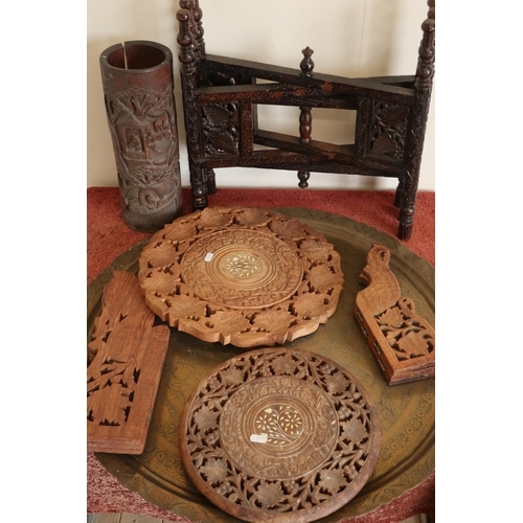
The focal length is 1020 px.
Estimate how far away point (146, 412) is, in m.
1.51
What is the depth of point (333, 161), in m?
1.81
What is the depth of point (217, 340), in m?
1.62
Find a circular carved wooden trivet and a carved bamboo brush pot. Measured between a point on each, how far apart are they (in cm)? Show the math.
Circular carved wooden trivet: pixel (241, 277), depth ≈ 170.8 cm
Carved bamboo brush pot: pixel (143, 131), depth ≈ 176.1 cm
Difference in the image plane ≈ 30.3 cm
Depth difference = 176.1 − 170.8 = 5.3 cm
Distance = √(difference in the image plane² + depth difference²) = √(30.3² + 5.3²) = 30.8 cm
